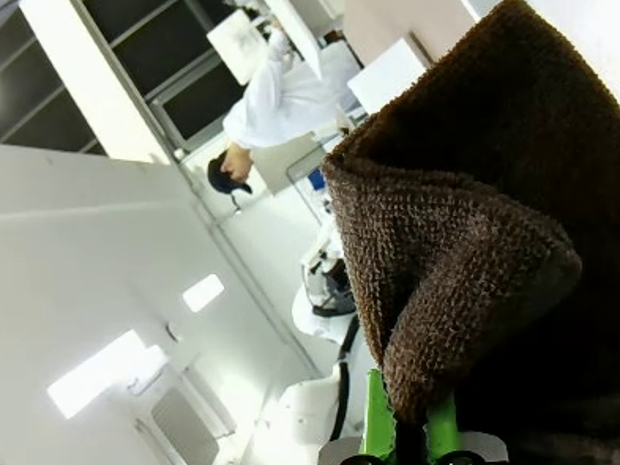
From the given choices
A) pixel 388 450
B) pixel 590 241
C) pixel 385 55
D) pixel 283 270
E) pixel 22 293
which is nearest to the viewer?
pixel 388 450

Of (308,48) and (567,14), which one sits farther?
(308,48)

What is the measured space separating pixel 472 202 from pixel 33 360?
2678 mm

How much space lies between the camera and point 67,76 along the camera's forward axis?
5.861 metres

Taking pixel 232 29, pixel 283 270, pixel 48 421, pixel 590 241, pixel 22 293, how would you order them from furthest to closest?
pixel 283 270 > pixel 232 29 > pixel 22 293 > pixel 48 421 > pixel 590 241

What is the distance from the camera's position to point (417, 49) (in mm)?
676

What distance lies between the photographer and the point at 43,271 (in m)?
2.869

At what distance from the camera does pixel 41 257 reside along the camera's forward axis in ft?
9.654

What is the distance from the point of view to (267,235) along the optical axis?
5.960m

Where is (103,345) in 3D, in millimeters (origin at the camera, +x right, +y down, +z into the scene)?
(-1137, 626, 2994)

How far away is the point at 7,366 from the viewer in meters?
2.184

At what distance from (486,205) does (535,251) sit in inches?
0.53

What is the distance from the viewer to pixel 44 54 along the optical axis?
18.914ft

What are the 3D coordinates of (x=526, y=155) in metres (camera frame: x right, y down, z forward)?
(0.050, -0.018, 0.126)

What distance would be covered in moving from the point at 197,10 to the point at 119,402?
4.731m

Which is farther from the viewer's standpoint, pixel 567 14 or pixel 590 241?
pixel 567 14

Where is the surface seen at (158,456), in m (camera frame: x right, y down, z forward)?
(-0.786, 1.169, 2.782)

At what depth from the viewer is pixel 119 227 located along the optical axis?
407.7 cm

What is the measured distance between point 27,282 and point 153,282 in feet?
4.612

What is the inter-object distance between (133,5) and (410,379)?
687.9 centimetres

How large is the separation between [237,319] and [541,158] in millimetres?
5073

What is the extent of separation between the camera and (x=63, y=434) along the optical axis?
2.256 metres

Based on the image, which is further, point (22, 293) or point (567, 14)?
point (22, 293)
